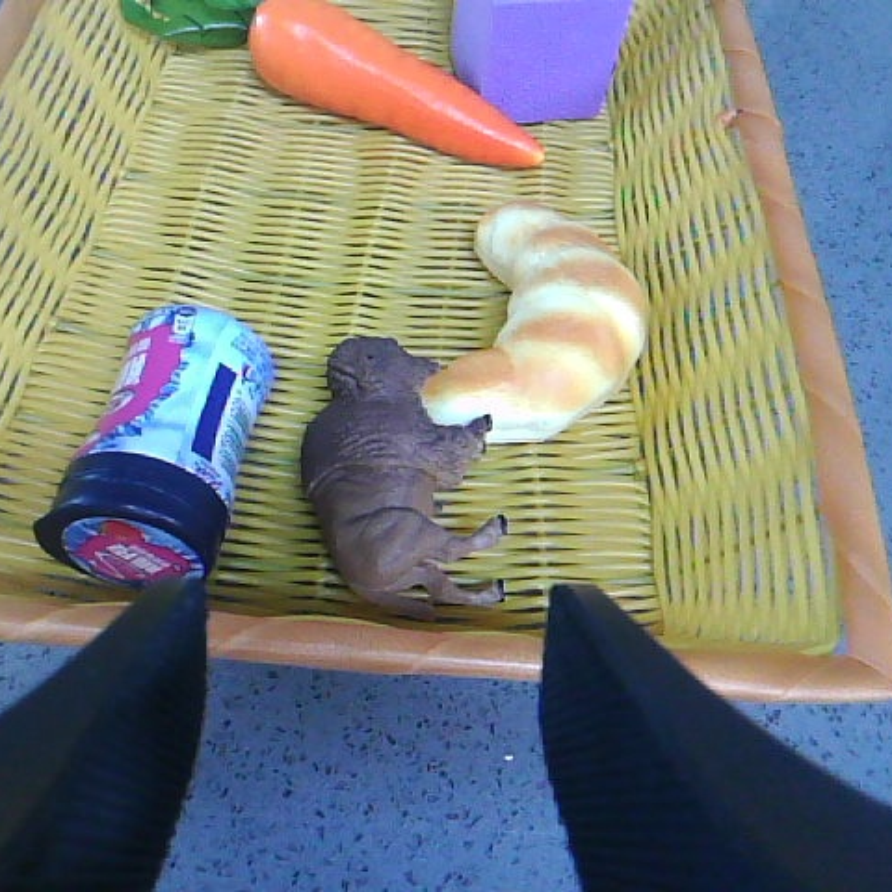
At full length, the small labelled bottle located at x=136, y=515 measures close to 88 millimetres.
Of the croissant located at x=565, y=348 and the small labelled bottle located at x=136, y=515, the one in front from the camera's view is the small labelled bottle.
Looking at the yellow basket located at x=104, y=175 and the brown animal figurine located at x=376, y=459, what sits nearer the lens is the brown animal figurine.
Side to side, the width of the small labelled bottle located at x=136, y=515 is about 41 millimetres.
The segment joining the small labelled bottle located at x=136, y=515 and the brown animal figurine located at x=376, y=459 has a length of 76 millimetres.
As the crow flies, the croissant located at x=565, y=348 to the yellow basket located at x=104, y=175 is 203 millimetres.
